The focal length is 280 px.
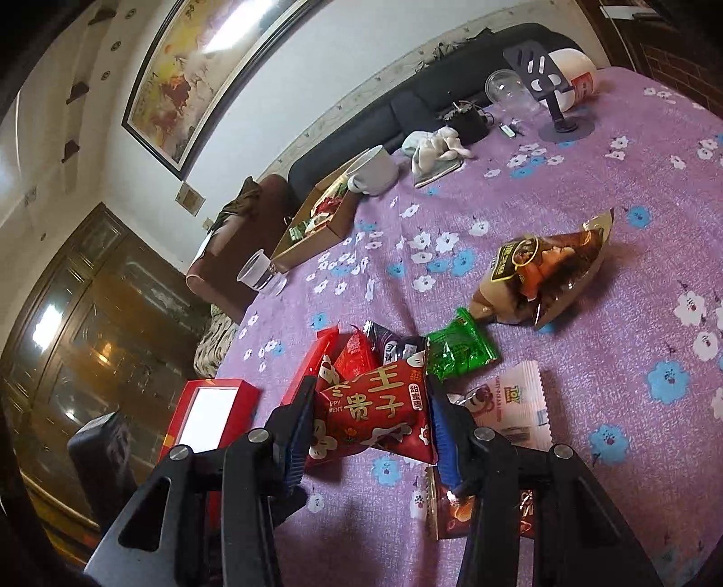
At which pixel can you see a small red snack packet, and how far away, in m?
(375, 407), 0.102 m

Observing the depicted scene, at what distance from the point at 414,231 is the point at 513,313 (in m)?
0.174

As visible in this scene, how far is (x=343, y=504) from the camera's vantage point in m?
0.164

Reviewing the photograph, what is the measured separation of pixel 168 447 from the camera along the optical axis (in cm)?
38.5

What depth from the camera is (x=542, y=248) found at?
12.9cm

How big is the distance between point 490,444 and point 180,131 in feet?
8.294

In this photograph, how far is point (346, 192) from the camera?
50.9 centimetres

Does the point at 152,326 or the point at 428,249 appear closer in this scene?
the point at 428,249

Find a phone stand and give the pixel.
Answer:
(556, 104)

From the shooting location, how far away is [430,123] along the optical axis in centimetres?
106.8

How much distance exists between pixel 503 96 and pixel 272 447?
0.495 m

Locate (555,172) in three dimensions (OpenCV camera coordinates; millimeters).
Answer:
(186, -138, 206)

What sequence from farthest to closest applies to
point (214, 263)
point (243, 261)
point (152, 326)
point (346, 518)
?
point (152, 326) > point (243, 261) > point (214, 263) > point (346, 518)

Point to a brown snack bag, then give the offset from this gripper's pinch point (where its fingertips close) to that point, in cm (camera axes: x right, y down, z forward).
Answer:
(547,271), offset (9.5, -5.8, -0.2)

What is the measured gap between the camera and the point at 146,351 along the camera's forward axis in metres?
2.323

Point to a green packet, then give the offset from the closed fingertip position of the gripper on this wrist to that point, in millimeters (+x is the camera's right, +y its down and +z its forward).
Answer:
[461,350], offset (55, -12, 33)

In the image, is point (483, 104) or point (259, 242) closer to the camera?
point (483, 104)

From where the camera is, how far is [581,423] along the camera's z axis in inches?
4.05

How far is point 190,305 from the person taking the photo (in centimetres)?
290.8

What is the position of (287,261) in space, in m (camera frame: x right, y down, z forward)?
(-0.160, -0.097, 0.520)

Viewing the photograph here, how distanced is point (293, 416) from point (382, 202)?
1.321ft
